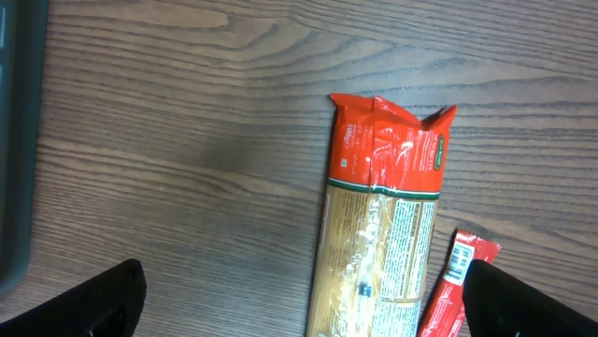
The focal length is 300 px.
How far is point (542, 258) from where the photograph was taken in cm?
25.0

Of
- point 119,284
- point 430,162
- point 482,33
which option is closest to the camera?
point 119,284

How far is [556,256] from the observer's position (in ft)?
0.82

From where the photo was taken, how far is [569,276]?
0.25 meters

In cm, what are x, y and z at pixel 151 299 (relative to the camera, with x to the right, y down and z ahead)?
(-13.1, 11.4, 26.5)

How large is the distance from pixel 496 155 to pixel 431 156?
0.244 feet

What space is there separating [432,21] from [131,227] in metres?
0.30

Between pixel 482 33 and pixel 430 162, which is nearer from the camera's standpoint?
pixel 430 162

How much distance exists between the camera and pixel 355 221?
0.709 feet

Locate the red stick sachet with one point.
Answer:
(459, 280)

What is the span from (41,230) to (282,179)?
216mm

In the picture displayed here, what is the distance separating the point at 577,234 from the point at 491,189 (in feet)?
0.27

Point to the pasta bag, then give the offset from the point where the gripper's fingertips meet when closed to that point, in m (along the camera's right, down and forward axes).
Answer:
(383, 233), offset (0.059, 0.012, 0.119)

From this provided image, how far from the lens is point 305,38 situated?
0.23 m

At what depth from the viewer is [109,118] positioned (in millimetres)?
246

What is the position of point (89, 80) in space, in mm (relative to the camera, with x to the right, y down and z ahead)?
(-172, -72, 243)

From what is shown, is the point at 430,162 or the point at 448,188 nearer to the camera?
the point at 430,162

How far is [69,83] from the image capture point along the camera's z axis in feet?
0.80

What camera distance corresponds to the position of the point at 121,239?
10.20 inches
